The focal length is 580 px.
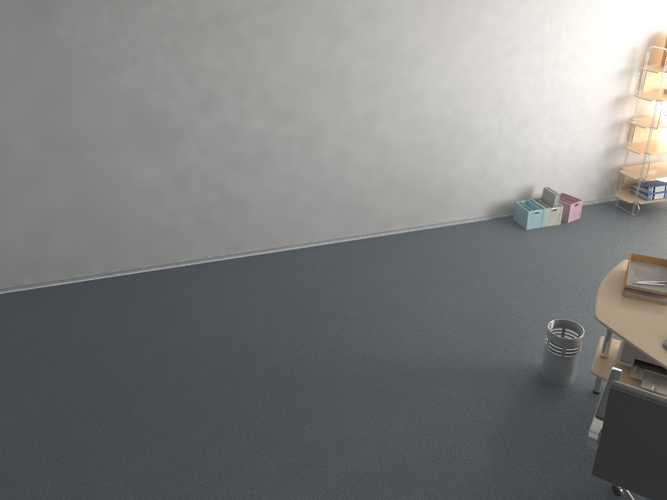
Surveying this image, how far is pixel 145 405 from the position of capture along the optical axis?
359cm

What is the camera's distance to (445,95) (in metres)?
5.07

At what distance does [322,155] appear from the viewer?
199 inches

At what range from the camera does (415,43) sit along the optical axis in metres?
4.80

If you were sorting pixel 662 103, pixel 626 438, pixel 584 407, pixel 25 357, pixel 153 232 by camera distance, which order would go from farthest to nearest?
pixel 662 103 → pixel 153 232 → pixel 25 357 → pixel 584 407 → pixel 626 438

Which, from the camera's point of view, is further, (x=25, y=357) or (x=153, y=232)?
(x=153, y=232)

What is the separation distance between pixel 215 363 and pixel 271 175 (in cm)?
181

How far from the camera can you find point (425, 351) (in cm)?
396

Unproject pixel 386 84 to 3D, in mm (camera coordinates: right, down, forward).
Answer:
(450, -1401, 4901)

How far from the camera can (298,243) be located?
212 inches

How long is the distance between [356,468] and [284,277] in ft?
6.94

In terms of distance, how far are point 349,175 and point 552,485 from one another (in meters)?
3.08

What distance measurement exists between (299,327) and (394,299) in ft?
2.64

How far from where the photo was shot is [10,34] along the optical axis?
4.06 metres

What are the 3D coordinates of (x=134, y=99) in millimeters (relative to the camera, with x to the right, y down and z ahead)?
(-1536, -1159, 4458)

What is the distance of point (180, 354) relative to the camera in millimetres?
4035

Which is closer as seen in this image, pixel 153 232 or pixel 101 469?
pixel 101 469

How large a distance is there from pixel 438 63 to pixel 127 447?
378 cm

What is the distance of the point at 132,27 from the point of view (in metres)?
4.23

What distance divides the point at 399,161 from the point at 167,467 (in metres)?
3.27

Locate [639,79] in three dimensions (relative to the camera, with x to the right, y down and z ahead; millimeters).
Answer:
(2913, -1619, 5490)

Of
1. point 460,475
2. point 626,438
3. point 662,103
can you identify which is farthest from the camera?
point 662,103

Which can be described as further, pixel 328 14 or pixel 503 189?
pixel 503 189
